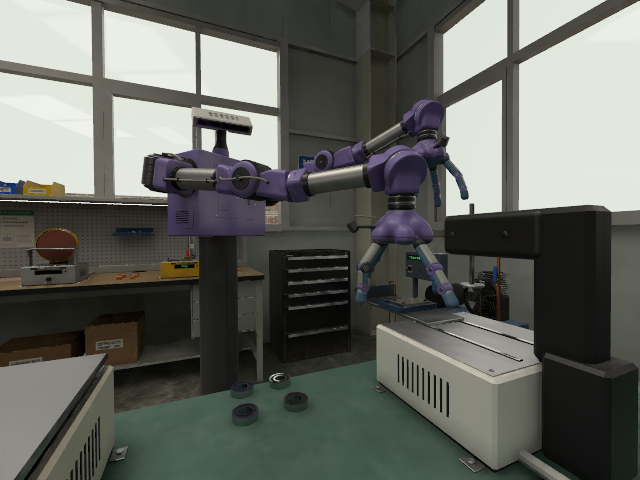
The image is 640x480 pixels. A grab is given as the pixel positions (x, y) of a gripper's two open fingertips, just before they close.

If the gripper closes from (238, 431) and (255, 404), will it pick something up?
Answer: Yes

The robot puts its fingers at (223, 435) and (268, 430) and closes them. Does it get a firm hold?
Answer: No

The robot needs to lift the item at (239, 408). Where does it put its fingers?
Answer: [[224, 420], [265, 413]]

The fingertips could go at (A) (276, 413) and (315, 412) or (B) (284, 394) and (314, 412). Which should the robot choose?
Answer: B

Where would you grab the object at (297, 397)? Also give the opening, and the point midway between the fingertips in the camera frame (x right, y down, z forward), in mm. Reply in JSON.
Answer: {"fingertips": [[277, 405], [314, 403]], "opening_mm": 63, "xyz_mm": [-41, 280, 502]}

